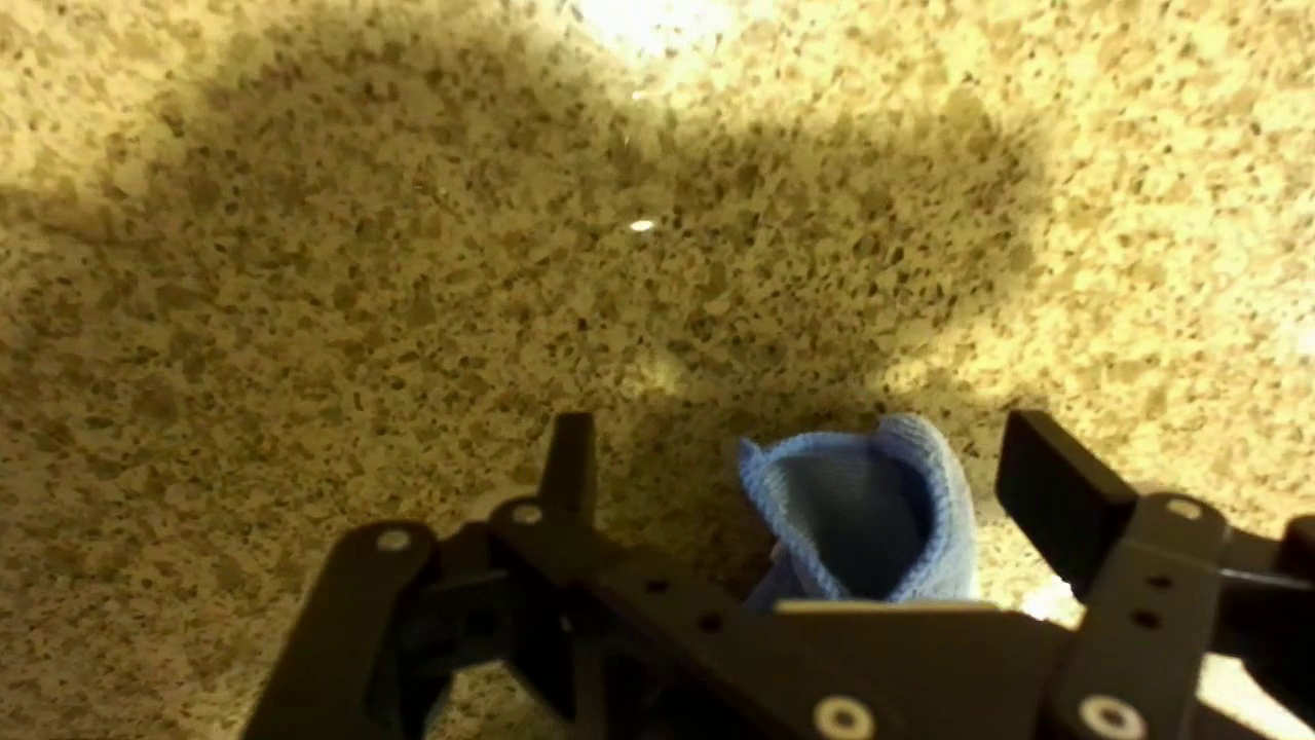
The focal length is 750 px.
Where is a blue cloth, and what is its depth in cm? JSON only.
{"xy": [860, 496], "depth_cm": 19.6}
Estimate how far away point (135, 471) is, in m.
0.213
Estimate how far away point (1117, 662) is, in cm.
7.6
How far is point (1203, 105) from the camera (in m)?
0.187
